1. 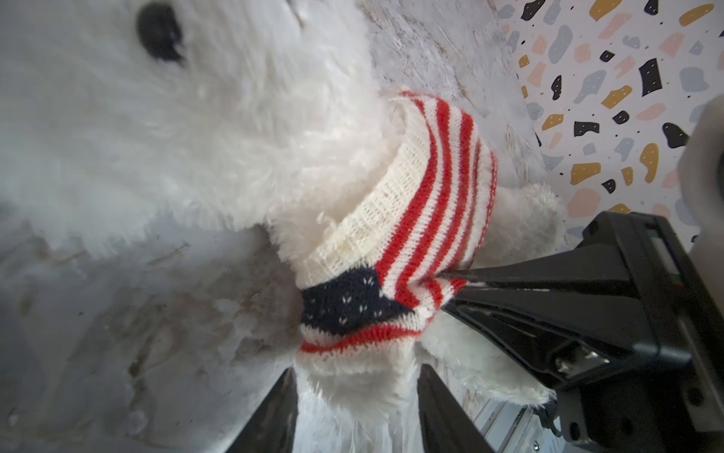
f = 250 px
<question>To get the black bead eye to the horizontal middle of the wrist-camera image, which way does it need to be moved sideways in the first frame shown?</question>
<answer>right</answer>
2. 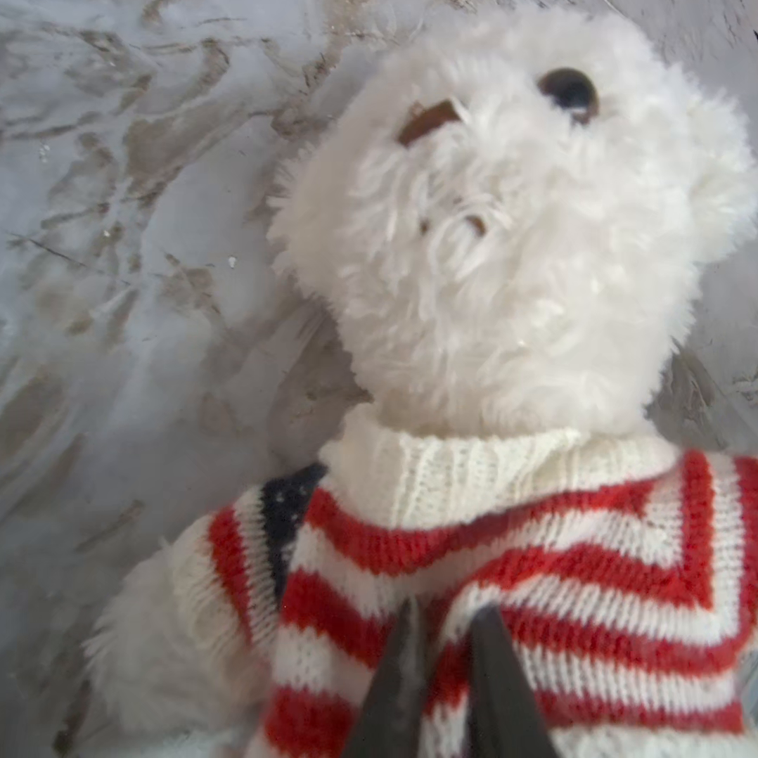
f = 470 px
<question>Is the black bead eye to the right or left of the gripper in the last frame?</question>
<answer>right</answer>
